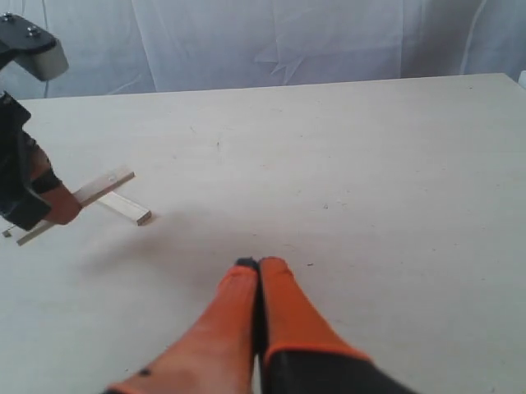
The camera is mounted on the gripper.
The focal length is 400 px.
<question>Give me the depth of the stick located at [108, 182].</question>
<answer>roughly 36.9cm</answer>
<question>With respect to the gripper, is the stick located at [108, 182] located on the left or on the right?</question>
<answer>left</answer>
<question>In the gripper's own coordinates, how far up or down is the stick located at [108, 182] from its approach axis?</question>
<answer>down 5.8cm</answer>
